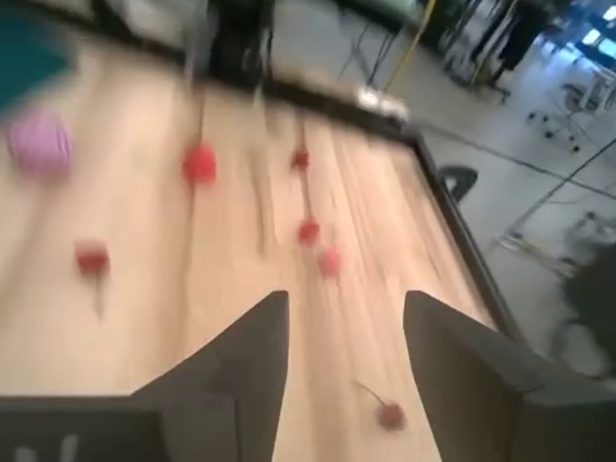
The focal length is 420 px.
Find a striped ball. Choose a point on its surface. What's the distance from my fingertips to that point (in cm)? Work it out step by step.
Where the fingertips would meet: pixel (353, 303), depth ≈ 10.9 cm
Striped ball: pixel (39, 141), depth ≈ 37.8 cm
Forward = object depth − fingertip depth = 37.8 − 10.9 = 26.9 cm
Right of the fingertips ≈ -26.0 cm
Down from the fingertips ≈ -10.1 cm
Distance = √(forward² + right² + down²) = √(26.9² + (-26.0)² + (-10.1)²) = 38.8 cm
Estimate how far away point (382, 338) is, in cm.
43.8
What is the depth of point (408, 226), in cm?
60.1
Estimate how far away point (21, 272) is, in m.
0.323
